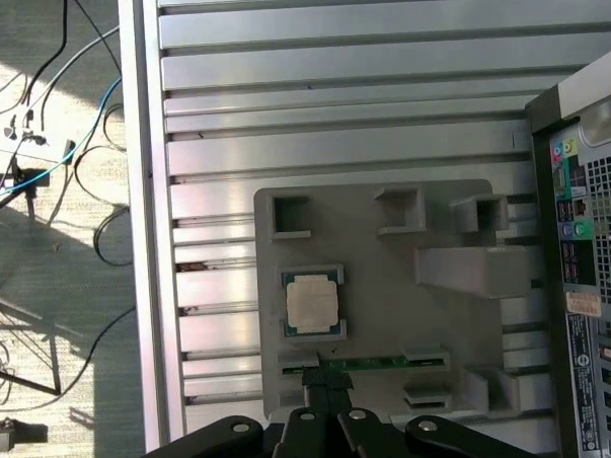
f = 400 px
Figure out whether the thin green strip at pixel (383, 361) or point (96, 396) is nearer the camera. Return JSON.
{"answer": "thin green strip at pixel (383, 361)"}
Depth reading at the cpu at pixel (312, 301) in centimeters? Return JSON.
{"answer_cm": 34.1}
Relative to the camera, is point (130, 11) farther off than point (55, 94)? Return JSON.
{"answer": false}
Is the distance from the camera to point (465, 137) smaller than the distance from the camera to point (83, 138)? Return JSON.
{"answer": true}
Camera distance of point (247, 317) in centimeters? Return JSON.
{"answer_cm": 35.9}
